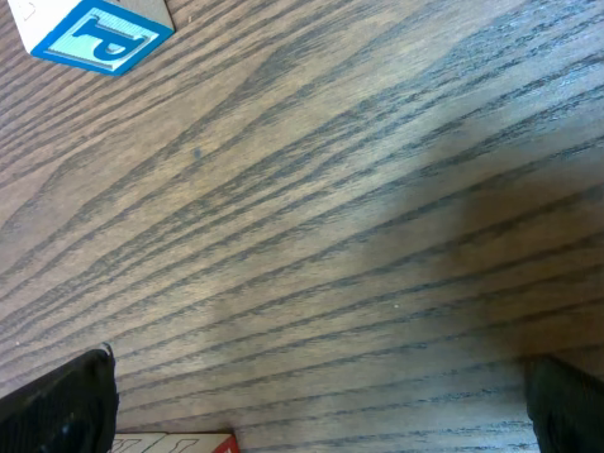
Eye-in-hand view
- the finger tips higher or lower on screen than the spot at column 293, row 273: Lower
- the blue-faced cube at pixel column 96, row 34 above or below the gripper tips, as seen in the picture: Above
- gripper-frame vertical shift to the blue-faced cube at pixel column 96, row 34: Up: 7.2 cm
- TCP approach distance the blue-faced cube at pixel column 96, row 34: 5.6 cm
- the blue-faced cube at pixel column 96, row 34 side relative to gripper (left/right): Left
